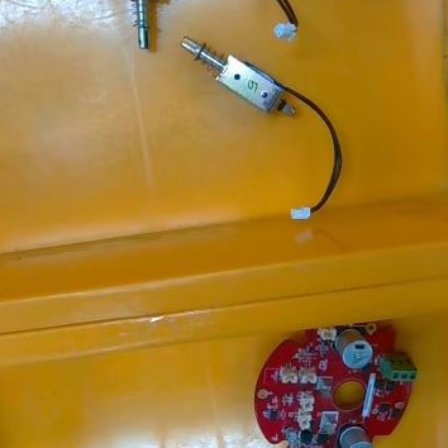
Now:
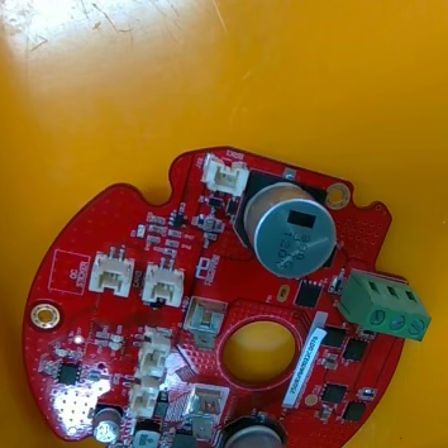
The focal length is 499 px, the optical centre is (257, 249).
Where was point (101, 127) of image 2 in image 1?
out of view
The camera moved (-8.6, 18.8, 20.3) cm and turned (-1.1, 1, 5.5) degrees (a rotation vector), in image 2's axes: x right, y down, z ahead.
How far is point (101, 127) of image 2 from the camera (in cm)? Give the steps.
Same point in image 1: out of view, so can't triangulate
Estimated depth ≈ 11.0 cm
